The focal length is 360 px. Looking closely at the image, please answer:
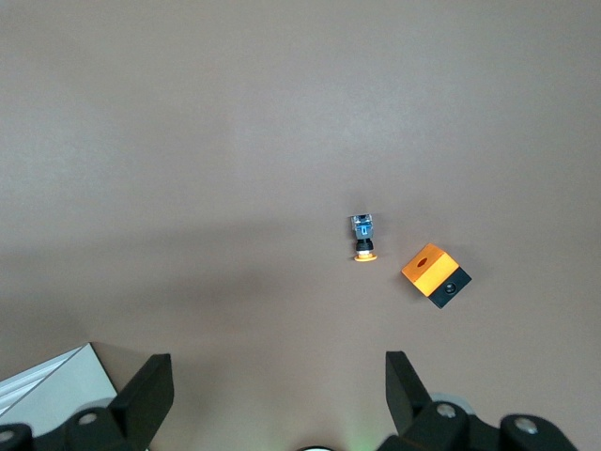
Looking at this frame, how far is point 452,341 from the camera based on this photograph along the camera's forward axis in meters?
0.676

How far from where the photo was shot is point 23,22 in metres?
0.571

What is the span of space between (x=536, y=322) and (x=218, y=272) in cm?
59.4

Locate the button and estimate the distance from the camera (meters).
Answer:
(363, 237), 0.605 meters

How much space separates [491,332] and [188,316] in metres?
0.562

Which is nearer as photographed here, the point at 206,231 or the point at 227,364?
the point at 206,231

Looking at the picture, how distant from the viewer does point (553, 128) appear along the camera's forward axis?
0.608m

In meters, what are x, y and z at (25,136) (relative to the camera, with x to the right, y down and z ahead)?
(-0.463, -0.151, 0.601)

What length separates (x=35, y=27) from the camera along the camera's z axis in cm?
57.2

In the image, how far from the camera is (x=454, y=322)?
0.669m

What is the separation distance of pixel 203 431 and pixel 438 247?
56.8 centimetres

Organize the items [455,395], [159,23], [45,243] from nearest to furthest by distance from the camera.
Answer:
[159,23], [45,243], [455,395]

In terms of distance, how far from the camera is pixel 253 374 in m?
0.682

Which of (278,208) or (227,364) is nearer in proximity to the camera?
(278,208)

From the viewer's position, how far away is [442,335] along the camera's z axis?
2.209ft

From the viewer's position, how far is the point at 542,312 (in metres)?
0.667

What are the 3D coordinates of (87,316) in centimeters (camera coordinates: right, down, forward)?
(-39.2, 16.3, 65.7)

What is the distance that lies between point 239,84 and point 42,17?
12.75 inches
